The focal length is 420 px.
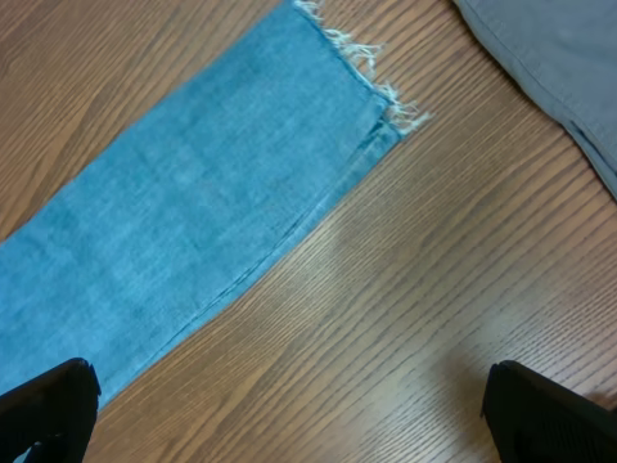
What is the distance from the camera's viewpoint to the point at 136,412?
0.400 meters

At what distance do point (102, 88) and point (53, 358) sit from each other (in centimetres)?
26.6

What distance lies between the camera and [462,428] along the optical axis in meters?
0.361

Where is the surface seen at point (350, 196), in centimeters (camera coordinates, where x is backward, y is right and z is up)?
(-34.9, 3.4, 2.9)

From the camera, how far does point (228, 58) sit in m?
0.347

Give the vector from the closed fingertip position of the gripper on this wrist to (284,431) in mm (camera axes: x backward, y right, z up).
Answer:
(-288, -18, -150)

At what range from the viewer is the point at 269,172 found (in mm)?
353

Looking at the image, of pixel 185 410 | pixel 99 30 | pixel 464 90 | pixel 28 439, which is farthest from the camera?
pixel 185 410

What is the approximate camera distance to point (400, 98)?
1.097 ft

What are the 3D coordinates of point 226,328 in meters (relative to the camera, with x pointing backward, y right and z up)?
(-0.378, -0.075, -0.088)

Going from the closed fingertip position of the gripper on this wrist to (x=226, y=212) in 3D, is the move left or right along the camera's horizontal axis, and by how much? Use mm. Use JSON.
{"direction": "left", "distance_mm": 67}

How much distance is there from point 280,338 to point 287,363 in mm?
23

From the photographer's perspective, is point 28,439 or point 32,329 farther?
point 32,329

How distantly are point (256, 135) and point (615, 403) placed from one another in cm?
36.3

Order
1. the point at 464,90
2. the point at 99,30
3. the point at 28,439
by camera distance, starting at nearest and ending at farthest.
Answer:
the point at 28,439, the point at 464,90, the point at 99,30

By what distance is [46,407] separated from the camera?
74mm

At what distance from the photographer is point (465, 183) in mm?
336

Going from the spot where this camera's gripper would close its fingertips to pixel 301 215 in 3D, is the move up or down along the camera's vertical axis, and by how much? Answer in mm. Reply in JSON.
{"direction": "up", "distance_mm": 48}

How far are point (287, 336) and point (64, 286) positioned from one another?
0.725 ft

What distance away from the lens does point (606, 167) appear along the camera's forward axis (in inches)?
12.29

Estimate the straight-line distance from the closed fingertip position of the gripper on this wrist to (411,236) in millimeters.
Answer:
269

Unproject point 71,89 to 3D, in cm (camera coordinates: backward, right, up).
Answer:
(-36.9, -21.7, 13.0)

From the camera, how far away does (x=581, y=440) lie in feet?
0.221

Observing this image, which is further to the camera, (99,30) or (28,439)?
(99,30)

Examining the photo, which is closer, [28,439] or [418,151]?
[28,439]

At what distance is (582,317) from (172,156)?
0.364 meters

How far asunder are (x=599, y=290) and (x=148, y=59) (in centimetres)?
41.7
